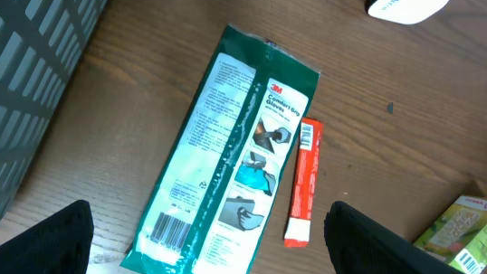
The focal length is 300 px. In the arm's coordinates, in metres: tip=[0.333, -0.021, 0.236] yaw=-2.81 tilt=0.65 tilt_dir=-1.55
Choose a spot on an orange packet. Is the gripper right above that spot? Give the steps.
Orange packet: pixel (311, 127)
Spot straight below the gripper: (156, 175)
Gap right in the picture ≈ 0.192 m
Gap up in the picture ≈ 0.060 m
Picture right, in the arm's axes = (cos(yaw), sin(yaw)) = (cos(-2.81), sin(-2.81)) = (-0.946, -0.326)
Picture up, in the arm's axes = (-sin(yaw), cos(yaw)) = (0.326, -0.946)
Move = gap right × picture right + gap up × picture up = 0.192 × (-0.946, -0.326) + 0.060 × (0.326, -0.946) = (-0.162, -0.119) m
Target = tip + move = (0.333, -0.021) + (-0.162, -0.119) = (0.171, -0.140) m
Distance to move = √((-0.162)² + (-0.119)²) = 0.201 m
Lined up (within 0.02 m)? 0.201 ≥ 0.02, so no
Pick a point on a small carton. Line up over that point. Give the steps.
Small carton: pixel (456, 240)
Spot straight below the gripper: (156, 175)
Gap right in the picture ≈ 0.361 m
Gap up in the picture ≈ -0.078 m
Picture right, in the arm's axes = (cos(yaw), sin(yaw)) = (cos(-2.81), sin(-2.81)) = (-0.946, -0.326)
Picture up, in the arm's axes = (-sin(yaw), cos(yaw)) = (0.326, -0.946)
Move = gap right × picture right + gap up × picture up = 0.361 × (-0.946, -0.326) + (-0.078) × (0.326, -0.946) = (-0.367, -0.044) m
Target = tip + move = (0.333, -0.021) + (-0.367, -0.044) = (-0.034, -0.065) m
Distance to move = √((-0.367)² + (-0.044)²) = 0.370 m
Lined up before the move (within 0.02 m)? 0.370 ≥ 0.02, so no
